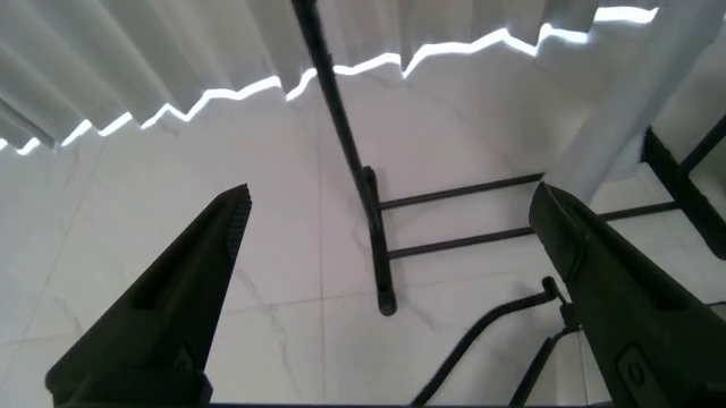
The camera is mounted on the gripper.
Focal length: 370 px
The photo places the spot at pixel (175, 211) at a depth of 109.3 cm.
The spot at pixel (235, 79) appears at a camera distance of 130.6 cm.
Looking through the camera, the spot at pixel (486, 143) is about 103.7 cm away.
